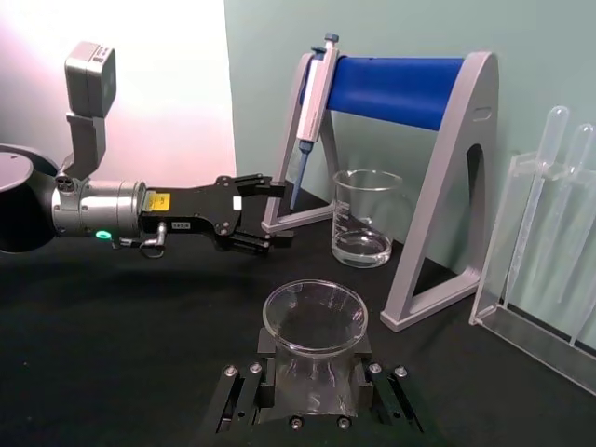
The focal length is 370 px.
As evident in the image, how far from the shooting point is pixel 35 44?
0.821 metres

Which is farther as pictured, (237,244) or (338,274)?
(338,274)

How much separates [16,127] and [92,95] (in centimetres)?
82.3

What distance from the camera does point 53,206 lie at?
32.8 cm

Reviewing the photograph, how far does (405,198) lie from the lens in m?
0.559

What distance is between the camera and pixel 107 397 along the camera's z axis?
0.308 meters

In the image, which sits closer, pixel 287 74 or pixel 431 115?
pixel 431 115

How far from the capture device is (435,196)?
1.136 ft

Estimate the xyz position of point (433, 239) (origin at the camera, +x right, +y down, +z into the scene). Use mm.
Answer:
(197, 23, 523)

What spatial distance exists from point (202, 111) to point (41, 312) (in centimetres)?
74.7

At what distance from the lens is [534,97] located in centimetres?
37.0

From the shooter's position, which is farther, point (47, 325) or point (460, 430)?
point (47, 325)

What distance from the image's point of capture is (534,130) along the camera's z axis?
379 mm

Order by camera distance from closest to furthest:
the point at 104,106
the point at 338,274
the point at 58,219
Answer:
the point at 104,106, the point at 58,219, the point at 338,274

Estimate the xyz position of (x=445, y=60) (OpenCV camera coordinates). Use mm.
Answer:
(144, -157, 350)

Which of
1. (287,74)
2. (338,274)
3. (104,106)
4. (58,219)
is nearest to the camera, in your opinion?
(104,106)

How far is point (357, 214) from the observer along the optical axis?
0.477 metres

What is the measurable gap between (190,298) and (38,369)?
0.517 feet

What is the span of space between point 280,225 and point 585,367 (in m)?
0.421

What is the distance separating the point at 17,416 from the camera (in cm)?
29.1

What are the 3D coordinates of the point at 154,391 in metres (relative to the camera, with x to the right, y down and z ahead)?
(-0.122, 0.145, 0.314)

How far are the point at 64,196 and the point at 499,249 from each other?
41.8 centimetres

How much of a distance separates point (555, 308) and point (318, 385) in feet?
1.192
